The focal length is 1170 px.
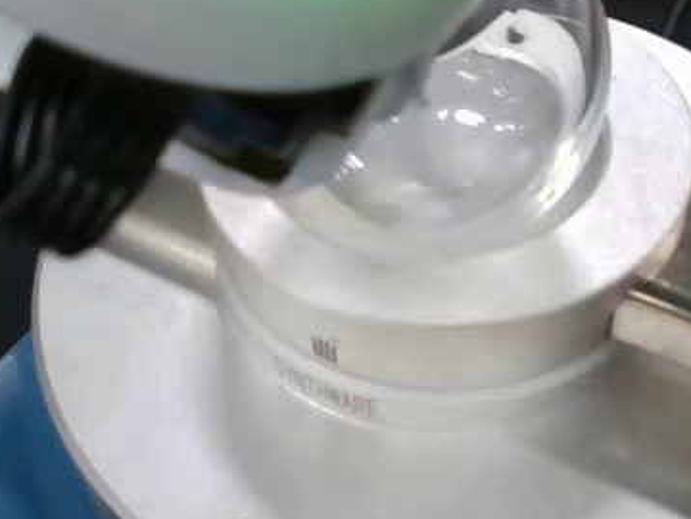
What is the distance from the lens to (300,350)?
0.589ft

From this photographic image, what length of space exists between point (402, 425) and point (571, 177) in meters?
0.04

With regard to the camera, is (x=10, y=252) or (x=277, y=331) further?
(x=10, y=252)

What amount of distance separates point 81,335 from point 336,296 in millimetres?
53

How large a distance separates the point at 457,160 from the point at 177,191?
72mm

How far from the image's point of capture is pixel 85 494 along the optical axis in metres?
0.21

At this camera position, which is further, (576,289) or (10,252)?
(10,252)

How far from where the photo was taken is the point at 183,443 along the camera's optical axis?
18.3 centimetres

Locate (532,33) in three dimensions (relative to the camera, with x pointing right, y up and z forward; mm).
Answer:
(26, 31, 166)

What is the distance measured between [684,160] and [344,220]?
0.05m

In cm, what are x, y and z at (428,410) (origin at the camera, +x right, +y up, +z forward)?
(1.3, -2.3, 17.7)

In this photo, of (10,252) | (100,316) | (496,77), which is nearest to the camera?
(496,77)

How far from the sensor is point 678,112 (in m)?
0.19

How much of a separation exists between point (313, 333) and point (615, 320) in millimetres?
44

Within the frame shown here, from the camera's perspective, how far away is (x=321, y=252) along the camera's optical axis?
172 mm

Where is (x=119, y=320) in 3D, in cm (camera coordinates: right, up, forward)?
(-3.9, -1.0, 19.9)

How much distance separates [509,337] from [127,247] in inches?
3.03

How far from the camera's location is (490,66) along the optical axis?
0.536ft

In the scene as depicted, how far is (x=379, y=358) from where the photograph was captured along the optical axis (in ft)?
0.56

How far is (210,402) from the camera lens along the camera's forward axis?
187mm

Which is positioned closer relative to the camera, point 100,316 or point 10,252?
point 100,316

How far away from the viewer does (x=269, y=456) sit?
181 millimetres

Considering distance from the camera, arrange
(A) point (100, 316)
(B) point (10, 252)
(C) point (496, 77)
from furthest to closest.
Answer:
(B) point (10, 252)
(A) point (100, 316)
(C) point (496, 77)
